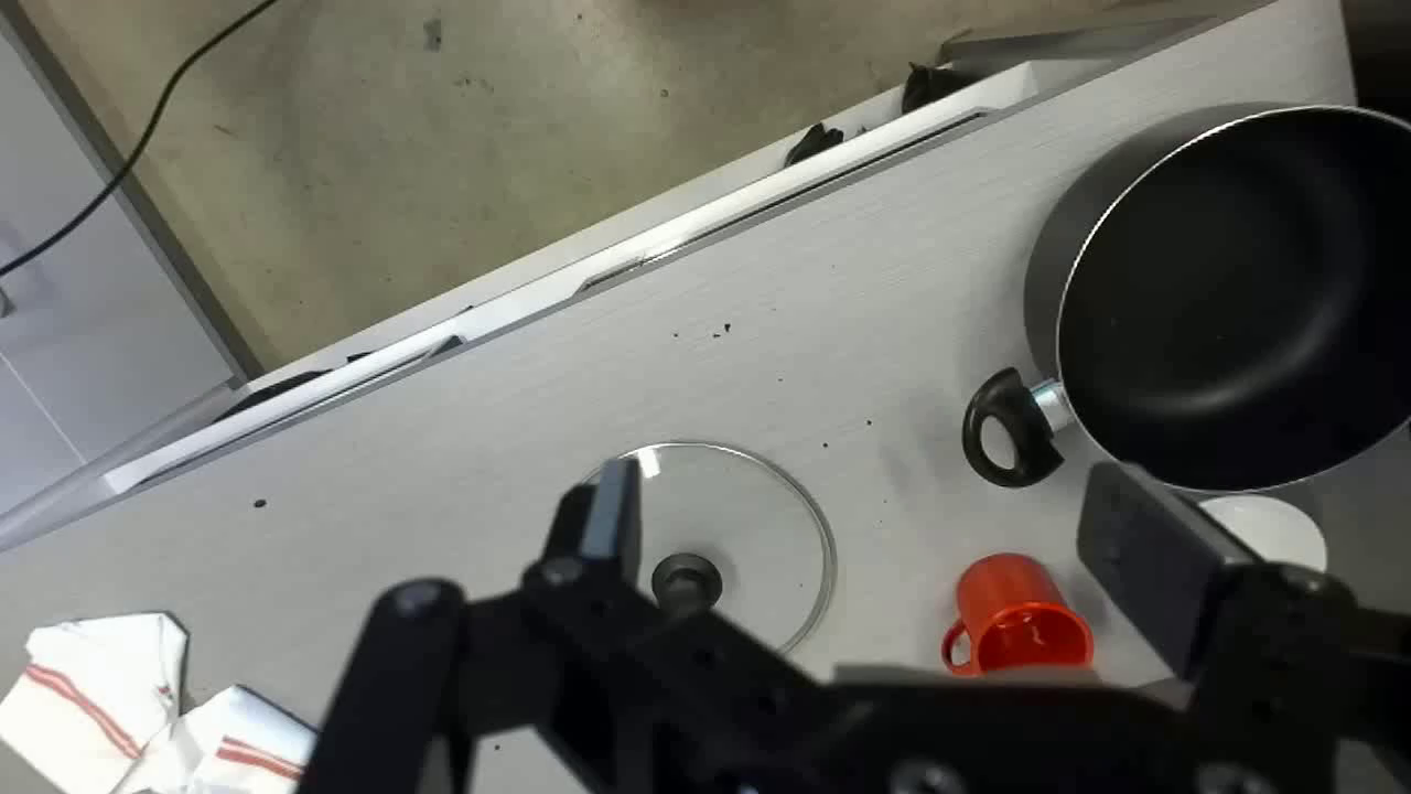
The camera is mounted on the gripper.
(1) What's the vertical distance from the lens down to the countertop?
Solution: It's 61.1 cm up.
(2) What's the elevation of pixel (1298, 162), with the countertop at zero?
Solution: It's 2.2 cm up.
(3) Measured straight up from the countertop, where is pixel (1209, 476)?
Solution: Its height is 9.1 cm.
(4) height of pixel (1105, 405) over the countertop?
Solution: It's 2.2 cm up.
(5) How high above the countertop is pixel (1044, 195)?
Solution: Its height is 0.0 cm.
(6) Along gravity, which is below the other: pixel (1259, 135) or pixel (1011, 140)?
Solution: It's pixel (1011, 140).
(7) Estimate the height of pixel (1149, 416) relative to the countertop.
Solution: It's 2.5 cm up.
